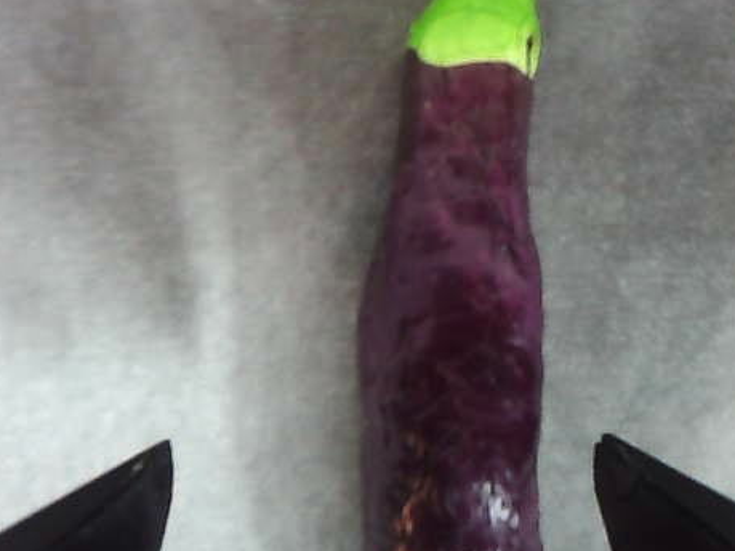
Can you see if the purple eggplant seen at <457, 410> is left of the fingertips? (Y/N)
N
